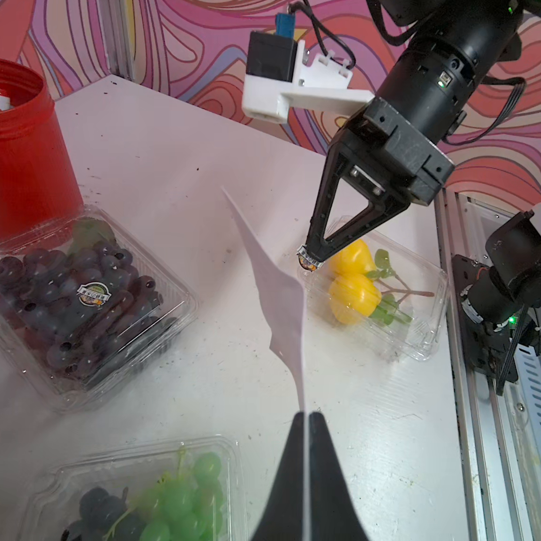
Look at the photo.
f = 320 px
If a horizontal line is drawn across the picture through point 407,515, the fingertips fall above it.
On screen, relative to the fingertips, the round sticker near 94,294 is higher.
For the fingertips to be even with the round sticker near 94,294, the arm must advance 0.169 m.
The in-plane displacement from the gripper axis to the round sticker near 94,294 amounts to 0.186 m left and 0.067 m down.
